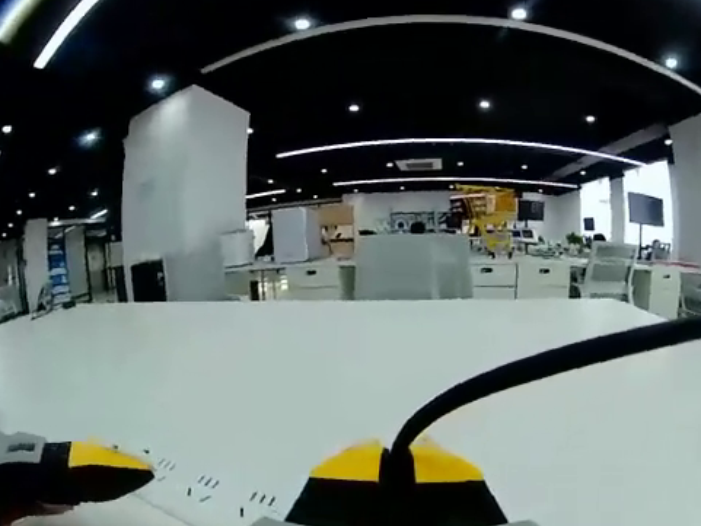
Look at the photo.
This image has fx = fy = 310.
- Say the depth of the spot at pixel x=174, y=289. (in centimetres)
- 228.4 centimetres or so.
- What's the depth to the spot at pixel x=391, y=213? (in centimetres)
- That's 561.0 centimetres.
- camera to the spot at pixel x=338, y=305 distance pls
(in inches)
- The spot at pixel x=338, y=305 sits about 28.4 inches away.
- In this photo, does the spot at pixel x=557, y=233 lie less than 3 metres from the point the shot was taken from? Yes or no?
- no
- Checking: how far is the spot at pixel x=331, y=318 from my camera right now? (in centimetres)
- Looks like 59.2 centimetres.
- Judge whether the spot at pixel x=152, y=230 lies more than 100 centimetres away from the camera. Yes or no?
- yes
